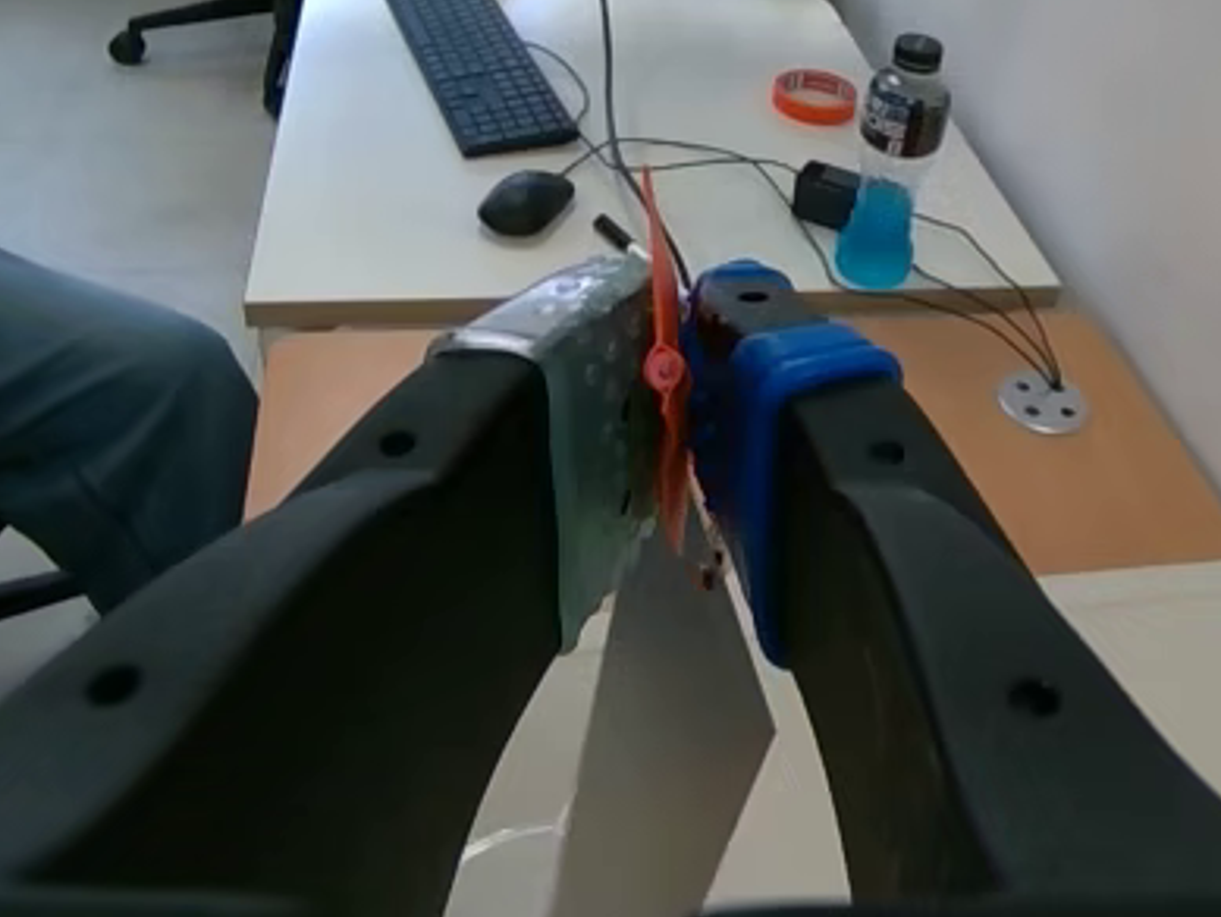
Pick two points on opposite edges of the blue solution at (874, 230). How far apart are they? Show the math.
Physical size ≈ 9.3 cm
Edge pixels: (874, 180), (874, 287)
Apparent size = 287 - 180 = 107 px
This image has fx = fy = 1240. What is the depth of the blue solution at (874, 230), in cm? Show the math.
Depth = focal length · physical size / apparent size = 1240 · 9.3 / 107 = 107.8 cm
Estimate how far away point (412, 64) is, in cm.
127.8
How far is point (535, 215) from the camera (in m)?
1.06
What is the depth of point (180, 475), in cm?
114.0
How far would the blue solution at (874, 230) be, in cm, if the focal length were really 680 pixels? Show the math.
Depth = focal length · physical size / apparent size = 680 · 9.3 / 107 = 59.1 cm
